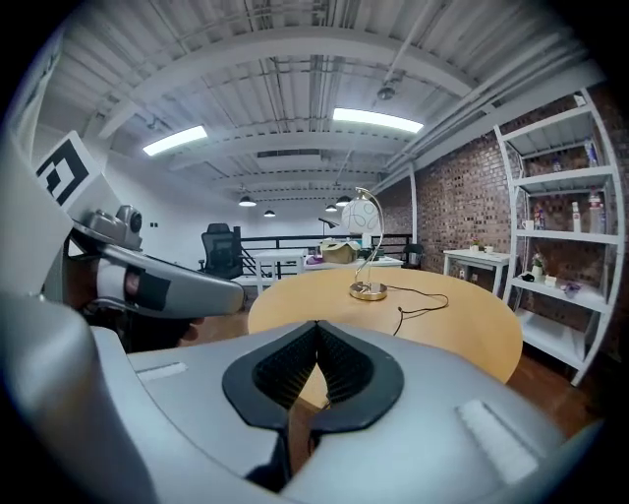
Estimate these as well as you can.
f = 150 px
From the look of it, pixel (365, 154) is 3.19m from the camera.
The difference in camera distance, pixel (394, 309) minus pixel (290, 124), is -1.78m.
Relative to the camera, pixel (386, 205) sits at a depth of 4.17m.
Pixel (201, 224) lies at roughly 3.85m from the camera.
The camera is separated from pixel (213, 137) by 2.16m.
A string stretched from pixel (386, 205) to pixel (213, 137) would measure 4.69m.
